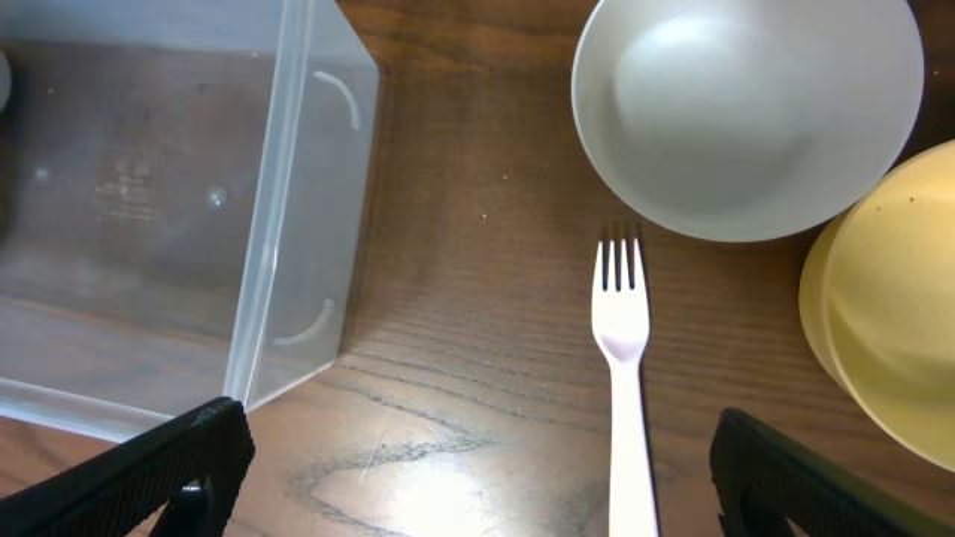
### Along the direction of approach, how far does the white plastic fork lie ahead of the tips, in inches? Use a full sentence.
The forward offset of the white plastic fork from the gripper's fingertips along the gripper's pointing direction is 4.9 in.

### Is the fingertip distance to the container at pixel (187, 120) shorter than 21 in? Answer yes or no.
Yes.

### What is the two-direction offset between the gripper axis and the white bowl at pixel (748, 97), in inches? Use a full sentence.
To face the white bowl at pixel (748, 97) head-on, the hand should translate 4.9 in right and 2.0 in up.

### Where does the white plastic fork sit laterally compared with the fingertips, in inches? Use a full sentence.
The side offset from the fingertips to the white plastic fork works out to 2.6 in right.

### Along the gripper's forward direction, how far do the fingertips have left to the yellow bowl at pixel (876, 285), in inches? Use a full sentence.
Looking down the gripper's axis, the fingertips are behind the yellow bowl at pixel (876, 285) by 4.5 in.

### Sideways adjustment for the yellow bowl at pixel (876, 285), in inches? Use a full sentence.
The lateral shift required before the jaws line up with the yellow bowl at pixel (876, 285) is 6.8 in right.

